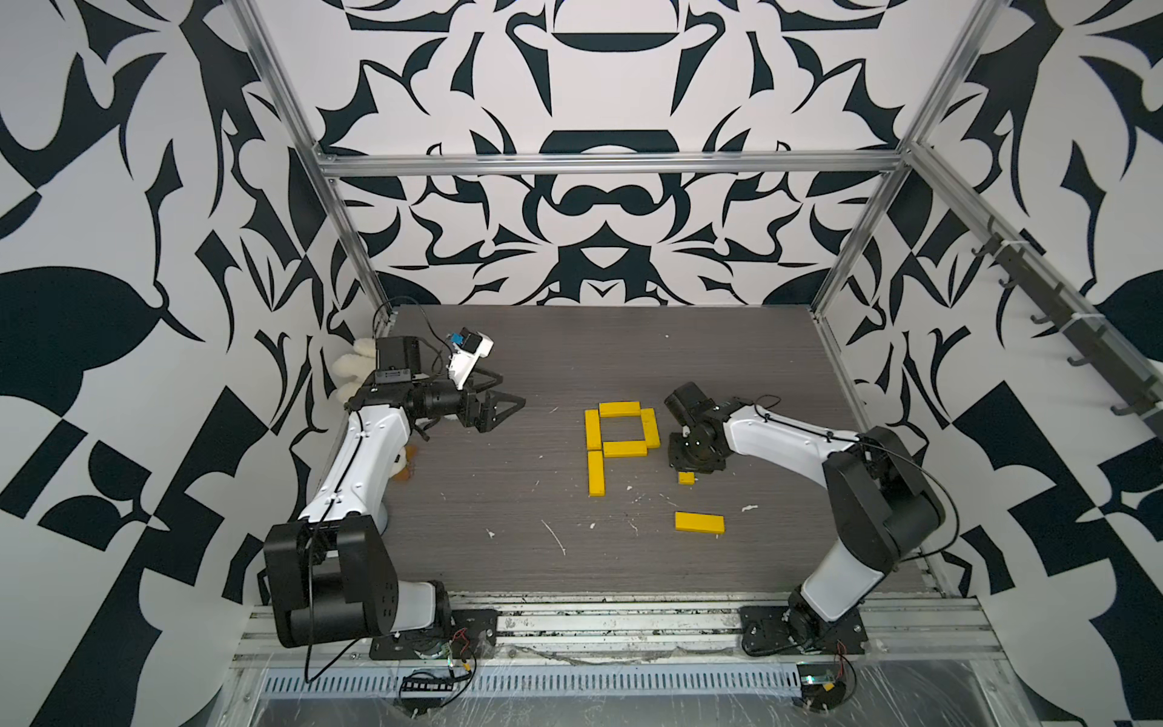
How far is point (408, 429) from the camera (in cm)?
60.3
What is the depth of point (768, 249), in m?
1.15
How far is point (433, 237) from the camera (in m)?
1.10
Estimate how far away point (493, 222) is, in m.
1.07
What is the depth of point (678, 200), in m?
1.04
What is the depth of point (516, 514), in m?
0.89
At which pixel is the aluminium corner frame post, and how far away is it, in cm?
(967, 50), 77.8 cm
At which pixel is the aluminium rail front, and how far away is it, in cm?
(919, 632), 77.4 cm
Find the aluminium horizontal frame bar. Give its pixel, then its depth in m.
(422, 163), 0.944 m
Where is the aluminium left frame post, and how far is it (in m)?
(257, 43), 0.761 m
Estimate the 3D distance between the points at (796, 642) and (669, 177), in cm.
89.5
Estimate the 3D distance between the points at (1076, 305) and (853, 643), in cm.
59.2
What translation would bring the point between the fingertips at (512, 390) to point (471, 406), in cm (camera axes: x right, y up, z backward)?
-5.1, -1.8, 8.6
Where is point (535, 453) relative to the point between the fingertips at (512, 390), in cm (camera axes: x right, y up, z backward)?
2.3, -14.5, -16.5
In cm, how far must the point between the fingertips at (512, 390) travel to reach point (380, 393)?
24.0
